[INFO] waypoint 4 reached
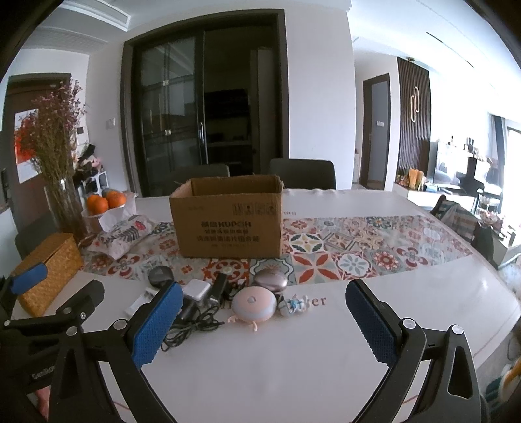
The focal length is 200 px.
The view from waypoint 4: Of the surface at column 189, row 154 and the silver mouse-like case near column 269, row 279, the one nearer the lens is the silver mouse-like case near column 269, row 279.
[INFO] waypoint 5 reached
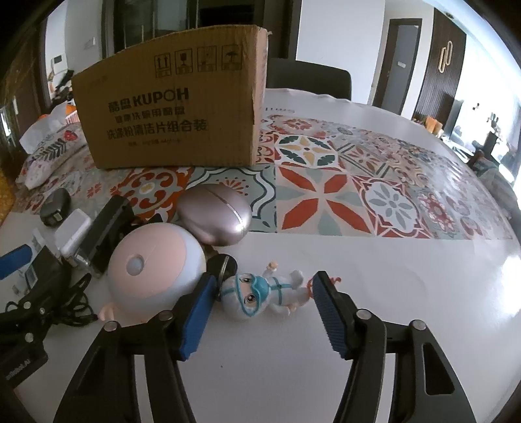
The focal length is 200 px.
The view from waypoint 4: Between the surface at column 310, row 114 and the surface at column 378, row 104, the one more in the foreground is the surface at column 310, row 114.
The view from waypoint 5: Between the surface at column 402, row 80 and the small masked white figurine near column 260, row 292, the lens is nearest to the small masked white figurine near column 260, row 292.
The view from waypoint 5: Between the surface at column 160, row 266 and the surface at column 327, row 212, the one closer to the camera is the surface at column 160, row 266.
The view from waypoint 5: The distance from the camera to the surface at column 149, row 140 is 0.18 m.
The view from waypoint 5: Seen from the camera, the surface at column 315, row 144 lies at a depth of 0.27 m.
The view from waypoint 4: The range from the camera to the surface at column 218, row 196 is 0.37 m.
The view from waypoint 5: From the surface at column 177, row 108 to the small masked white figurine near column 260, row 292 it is 0.18 m.
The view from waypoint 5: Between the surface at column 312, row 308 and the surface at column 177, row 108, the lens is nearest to the surface at column 312, row 308.
